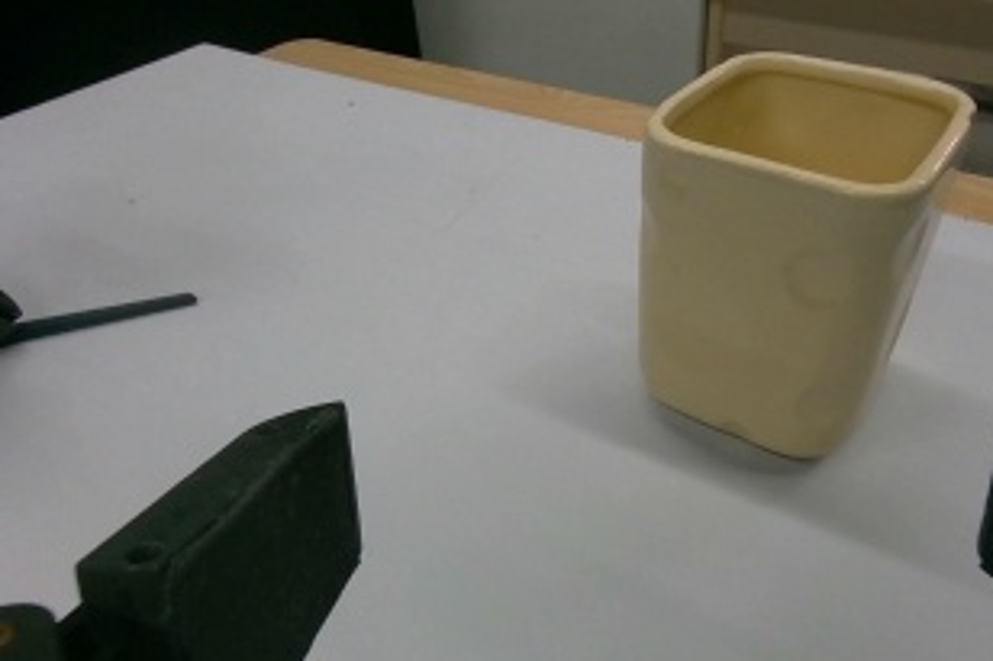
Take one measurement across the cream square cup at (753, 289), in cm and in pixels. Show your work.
Real size: about 12.9 cm
Edges: (709, 425), (830, 61)
Apparent size = sqrt((830 - 709)^2 + (425 - 61)^2) = 384 px
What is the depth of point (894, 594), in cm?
21.0
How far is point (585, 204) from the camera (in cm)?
38.0
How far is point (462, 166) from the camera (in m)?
0.42
